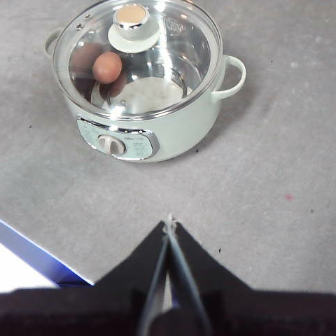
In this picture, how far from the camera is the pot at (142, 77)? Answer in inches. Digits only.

21.6

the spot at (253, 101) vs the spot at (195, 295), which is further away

spot at (253, 101)

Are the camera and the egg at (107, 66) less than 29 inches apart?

Yes

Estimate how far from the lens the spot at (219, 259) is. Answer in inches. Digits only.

17.4

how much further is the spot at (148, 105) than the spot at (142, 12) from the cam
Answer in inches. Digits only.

4.9

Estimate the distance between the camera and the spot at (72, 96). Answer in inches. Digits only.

16.8

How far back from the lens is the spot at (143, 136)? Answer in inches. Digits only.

16.3

